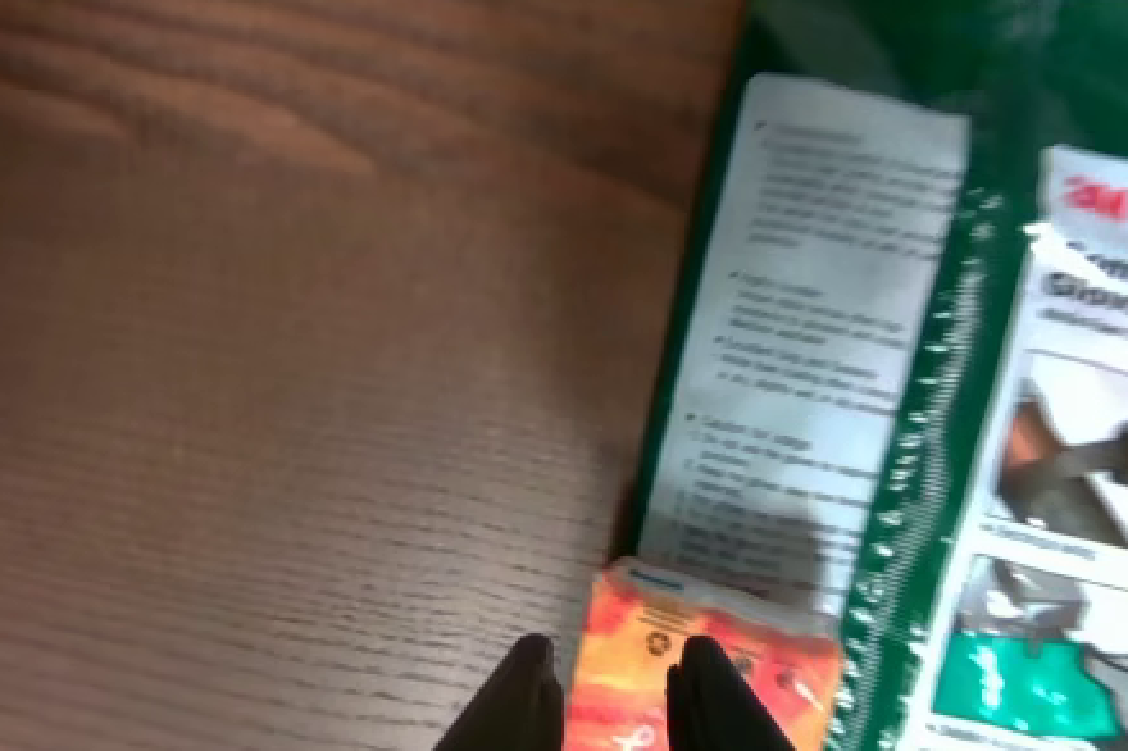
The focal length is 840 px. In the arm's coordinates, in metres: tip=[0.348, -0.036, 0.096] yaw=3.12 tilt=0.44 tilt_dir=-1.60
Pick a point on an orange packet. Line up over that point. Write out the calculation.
Orange packet: at (657, 606)
Where the gripper would land: (601, 523)
Error right in the image ~ 0.011 m
Error up in the image ~ -0.010 m
Image right, in the arm's axes = (cos(yaw), sin(yaw)) = (cos(3.12), sin(3.12)) = (-1.000, 0.022)
Image up, in the arm's axes = (-sin(yaw), cos(yaw)) = (-0.022, -1.000)
Move = error right * image right + error up * image up = 0.011 * (-1.000, 0.022) + (-0.010) * (-0.022, -1.000) = (-0.011, 0.010) m
Target = tip + move = (0.348, -0.036) + (-0.011, 0.010) = (0.337, -0.026) m
Length of the move = sqrt((-0.011)**2 + 0.010**2) = 0.015 m
Lined up already (within 0.02 m)? 0.015 < 0.02, so yes
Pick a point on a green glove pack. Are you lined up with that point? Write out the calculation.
Green glove pack: at (998, 244)
Where the gripper would land: (601, 523)
Error right in the image ~ 0.089 m
Error up in the image ~ 0.067 m
Image right, in the arm's axes = (cos(yaw), sin(yaw)) = (cos(3.12), sin(3.12)) = (-1.000, 0.022)
Image up, in the arm's axes = (-sin(yaw), cos(yaw)) = (-0.022, -1.000)
Move = error right * image right + error up * image up = 0.089 * (-1.000, 0.022) + 0.067 * (-0.022, -1.000) = (-0.090, -0.065) m
Target = tip + move = (0.348, -0.036) + (-0.090, -0.065) = (0.258, -0.101) m
Length of the move = sqrt((-0.090)**2 + (-0.065)**2) = 0.111 m
Lined up (within 0.02 m)? 0.111 >= 0.02, so no
